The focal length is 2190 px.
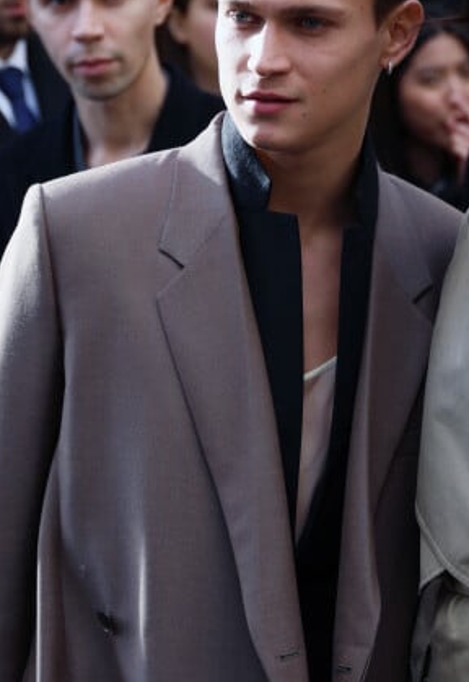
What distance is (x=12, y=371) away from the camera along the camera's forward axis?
280 centimetres

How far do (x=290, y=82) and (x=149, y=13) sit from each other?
1721mm

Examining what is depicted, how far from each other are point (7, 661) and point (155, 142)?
1.60 m

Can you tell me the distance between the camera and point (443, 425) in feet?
9.08

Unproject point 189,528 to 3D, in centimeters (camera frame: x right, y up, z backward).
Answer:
(-6, -24, -276)

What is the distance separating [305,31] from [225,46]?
0.11m

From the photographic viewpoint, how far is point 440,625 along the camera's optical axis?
2776mm

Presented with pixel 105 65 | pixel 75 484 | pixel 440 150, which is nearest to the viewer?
pixel 75 484

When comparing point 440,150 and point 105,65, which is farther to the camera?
point 440,150

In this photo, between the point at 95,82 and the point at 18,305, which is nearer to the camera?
the point at 18,305

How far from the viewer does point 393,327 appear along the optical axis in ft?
9.55

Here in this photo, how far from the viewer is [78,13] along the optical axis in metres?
4.46

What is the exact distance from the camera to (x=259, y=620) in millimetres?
2716

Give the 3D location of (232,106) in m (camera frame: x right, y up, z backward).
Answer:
(0.00, 0.31, -2.90)

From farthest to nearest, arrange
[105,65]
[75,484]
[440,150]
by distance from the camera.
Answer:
1. [440,150]
2. [105,65]
3. [75,484]

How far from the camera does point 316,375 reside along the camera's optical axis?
9.58 ft

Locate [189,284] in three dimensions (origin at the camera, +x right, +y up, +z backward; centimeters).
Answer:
(-6, 7, -283)

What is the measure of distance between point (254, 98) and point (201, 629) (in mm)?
690

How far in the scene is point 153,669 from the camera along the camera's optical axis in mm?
2740

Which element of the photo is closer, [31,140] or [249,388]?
[249,388]

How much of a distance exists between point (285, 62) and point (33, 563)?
73 cm

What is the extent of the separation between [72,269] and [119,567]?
0.38 meters

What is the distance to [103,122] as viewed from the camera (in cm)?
431
